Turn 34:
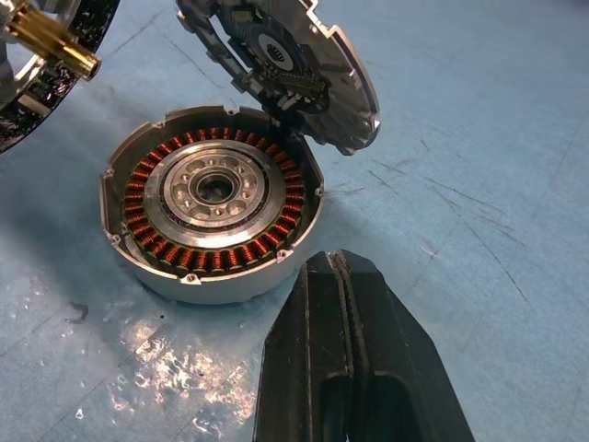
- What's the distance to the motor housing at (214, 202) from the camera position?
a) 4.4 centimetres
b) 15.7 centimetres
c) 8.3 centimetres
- b)
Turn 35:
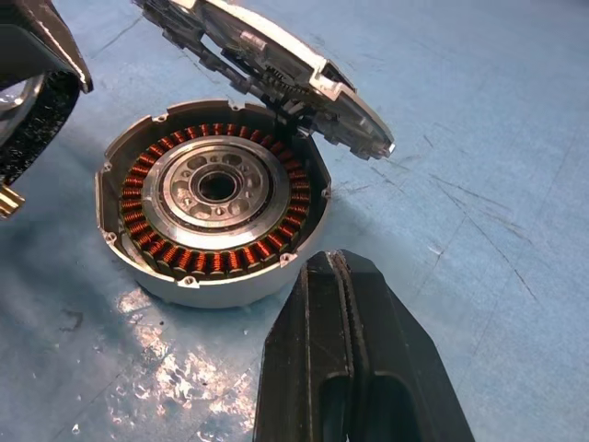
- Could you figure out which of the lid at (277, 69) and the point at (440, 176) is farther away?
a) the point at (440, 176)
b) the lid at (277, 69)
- a)
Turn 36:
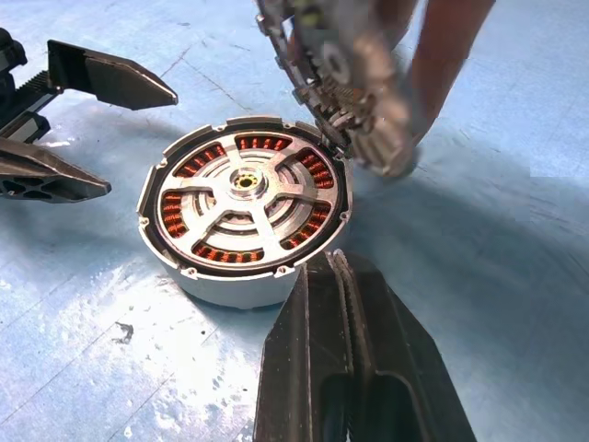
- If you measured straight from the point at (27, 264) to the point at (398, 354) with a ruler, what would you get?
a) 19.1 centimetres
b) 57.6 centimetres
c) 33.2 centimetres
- a)
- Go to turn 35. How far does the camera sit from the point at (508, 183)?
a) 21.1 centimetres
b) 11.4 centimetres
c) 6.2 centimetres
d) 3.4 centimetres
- a)
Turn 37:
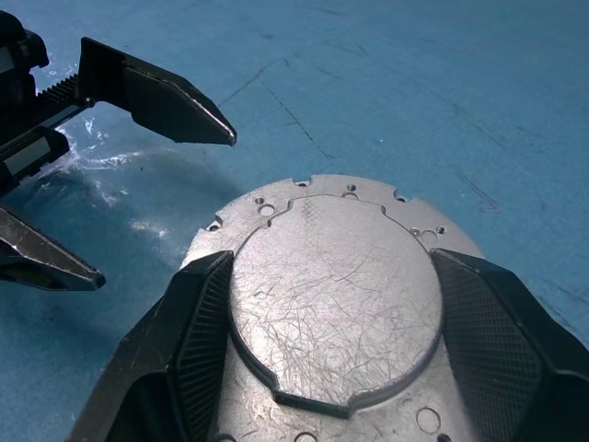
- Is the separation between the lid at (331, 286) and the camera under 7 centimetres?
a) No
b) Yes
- a)
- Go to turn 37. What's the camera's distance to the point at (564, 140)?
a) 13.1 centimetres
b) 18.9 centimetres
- b)
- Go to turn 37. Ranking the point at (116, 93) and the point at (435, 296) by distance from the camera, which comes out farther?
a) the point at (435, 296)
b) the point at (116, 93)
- b)
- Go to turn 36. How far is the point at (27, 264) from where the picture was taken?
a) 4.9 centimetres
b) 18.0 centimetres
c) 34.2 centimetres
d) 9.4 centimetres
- b)
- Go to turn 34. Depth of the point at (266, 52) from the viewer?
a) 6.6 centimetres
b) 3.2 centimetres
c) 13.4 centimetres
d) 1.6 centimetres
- c)
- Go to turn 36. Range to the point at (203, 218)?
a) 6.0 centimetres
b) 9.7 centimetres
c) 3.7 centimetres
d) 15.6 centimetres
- d)
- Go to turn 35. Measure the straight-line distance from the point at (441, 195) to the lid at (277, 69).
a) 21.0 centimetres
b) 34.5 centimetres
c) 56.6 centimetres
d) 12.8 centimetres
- d)
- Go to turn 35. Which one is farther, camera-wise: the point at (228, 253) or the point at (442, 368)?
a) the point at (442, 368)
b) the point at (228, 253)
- b)
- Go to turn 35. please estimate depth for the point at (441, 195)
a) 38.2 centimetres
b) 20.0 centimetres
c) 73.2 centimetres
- b)
